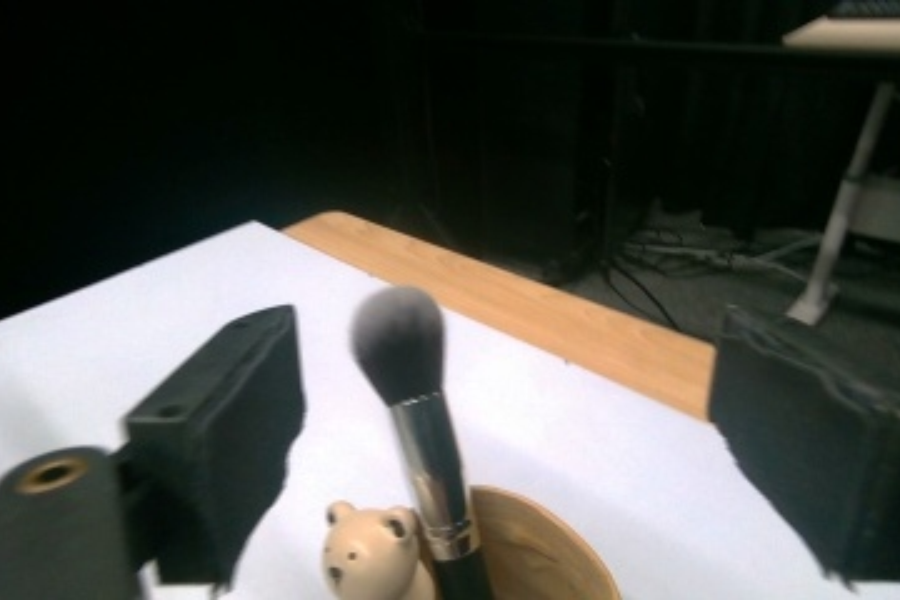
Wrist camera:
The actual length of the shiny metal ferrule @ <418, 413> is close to 5.0 centimetres.
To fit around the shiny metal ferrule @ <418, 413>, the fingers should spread 1.6 centimetres.
